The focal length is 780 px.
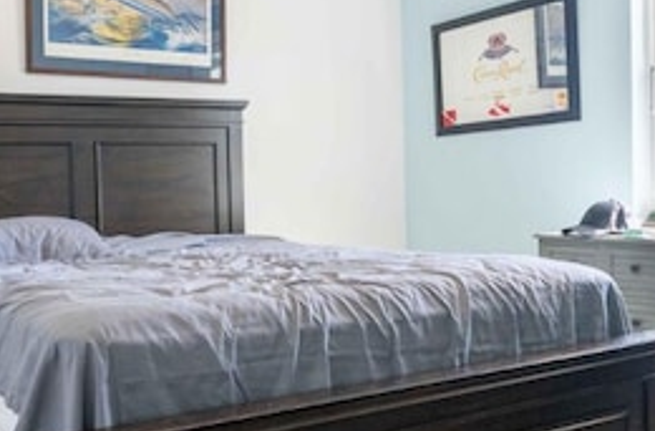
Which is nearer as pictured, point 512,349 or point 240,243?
point 512,349

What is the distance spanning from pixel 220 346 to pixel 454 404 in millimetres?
572

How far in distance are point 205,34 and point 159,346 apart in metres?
2.79

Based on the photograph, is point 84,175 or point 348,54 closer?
point 84,175

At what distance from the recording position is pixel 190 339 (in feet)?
4.81

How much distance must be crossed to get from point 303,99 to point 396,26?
80 centimetres

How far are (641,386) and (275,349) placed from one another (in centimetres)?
109

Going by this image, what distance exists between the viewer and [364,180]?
15.0 feet

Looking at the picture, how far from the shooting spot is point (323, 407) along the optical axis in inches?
60.9

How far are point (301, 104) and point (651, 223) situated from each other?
184cm

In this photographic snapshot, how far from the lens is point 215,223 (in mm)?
3803

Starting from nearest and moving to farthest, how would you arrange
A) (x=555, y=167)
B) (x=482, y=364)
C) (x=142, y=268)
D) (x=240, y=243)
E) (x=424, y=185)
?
(x=482, y=364) → (x=142, y=268) → (x=240, y=243) → (x=555, y=167) → (x=424, y=185)

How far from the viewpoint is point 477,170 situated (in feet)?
14.2

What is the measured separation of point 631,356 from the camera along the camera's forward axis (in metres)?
2.12

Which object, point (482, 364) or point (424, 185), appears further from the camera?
point (424, 185)

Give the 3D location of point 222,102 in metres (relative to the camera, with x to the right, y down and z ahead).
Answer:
(-0.53, -0.56, 3.80)

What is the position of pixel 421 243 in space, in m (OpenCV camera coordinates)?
(0.52, 0.16, 4.66)

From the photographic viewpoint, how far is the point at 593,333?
7.10 feet

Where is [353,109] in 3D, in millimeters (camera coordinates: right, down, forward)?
(128, -606, 4523)

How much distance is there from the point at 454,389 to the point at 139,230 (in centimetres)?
214

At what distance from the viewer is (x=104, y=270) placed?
2294 mm

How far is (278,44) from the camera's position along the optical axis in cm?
424

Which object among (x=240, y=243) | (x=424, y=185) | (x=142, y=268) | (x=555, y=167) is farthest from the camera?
(x=424, y=185)
